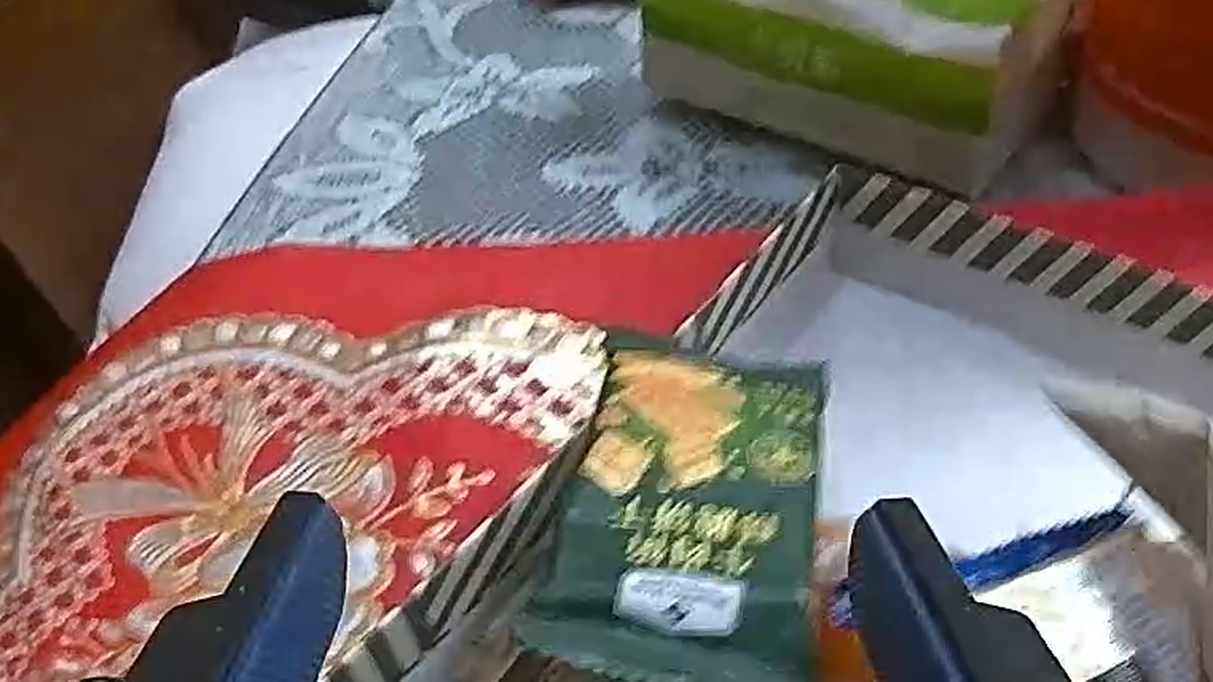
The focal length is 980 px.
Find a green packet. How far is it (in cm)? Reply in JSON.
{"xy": [689, 510], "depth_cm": 17.6}
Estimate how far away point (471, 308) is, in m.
0.30
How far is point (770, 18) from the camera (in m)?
0.34
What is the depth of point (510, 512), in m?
0.19
